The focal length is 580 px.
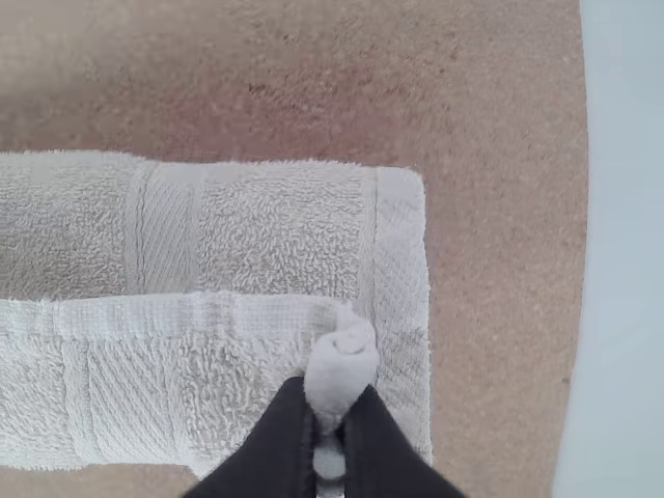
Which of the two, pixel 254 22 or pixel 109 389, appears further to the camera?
pixel 254 22

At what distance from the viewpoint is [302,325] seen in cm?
9.7

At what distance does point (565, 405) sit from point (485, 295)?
2.24 inches

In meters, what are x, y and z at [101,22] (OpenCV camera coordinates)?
(-0.097, -0.097, 0.193)

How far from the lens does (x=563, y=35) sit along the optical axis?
20.2 centimetres

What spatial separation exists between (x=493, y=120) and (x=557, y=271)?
61 mm

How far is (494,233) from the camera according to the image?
200 mm

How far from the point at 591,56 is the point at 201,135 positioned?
0.526ft

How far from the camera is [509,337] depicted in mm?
200

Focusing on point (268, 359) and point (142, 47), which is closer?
point (268, 359)

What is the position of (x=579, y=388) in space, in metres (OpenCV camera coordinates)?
(0.094, 0.050, 0.201)

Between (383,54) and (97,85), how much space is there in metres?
0.11

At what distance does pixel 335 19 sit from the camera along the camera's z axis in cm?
19.8

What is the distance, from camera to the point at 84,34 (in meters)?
0.19

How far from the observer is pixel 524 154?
201mm

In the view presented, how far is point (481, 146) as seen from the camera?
200mm

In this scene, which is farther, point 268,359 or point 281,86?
point 281,86

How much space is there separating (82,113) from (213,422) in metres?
0.15

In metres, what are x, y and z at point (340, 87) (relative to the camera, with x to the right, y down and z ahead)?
(0.000, -0.063, 0.198)

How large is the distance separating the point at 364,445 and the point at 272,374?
0.115 ft

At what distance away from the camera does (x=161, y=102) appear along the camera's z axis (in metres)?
0.20
